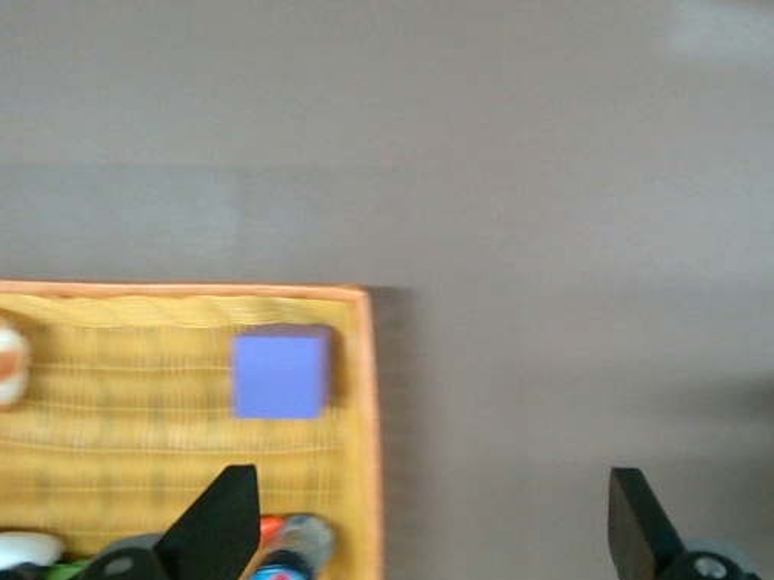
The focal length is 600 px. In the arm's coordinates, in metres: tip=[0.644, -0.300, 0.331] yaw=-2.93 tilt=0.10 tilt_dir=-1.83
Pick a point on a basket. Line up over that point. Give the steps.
Basket: pixel (122, 428)
Going straight down, the gripper lands at: (442, 353)
Gap right in the image ~ -0.263 m
Gap up in the image ~ -0.055 m
Image right, in the arm's axes = (cos(yaw), sin(yaw)) = (cos(-2.93), sin(-2.93)) = (-0.978, -0.210)
Image up, in the arm's axes = (-sin(yaw), cos(yaw)) = (0.210, -0.978)
Move = gap right * image right + gap up * image up = -0.263 * (-0.978, -0.210) + (-0.055) * (0.210, -0.978) = (0.246, 0.109) m
Target = tip + move = (0.644, -0.300) + (0.246, 0.109) = (0.890, -0.191) m
Distance to move = sqrt(0.246**2 + 0.109**2) = 0.269 m
Lined up already (within 0.02 m)? 0.269 >= 0.02, so no
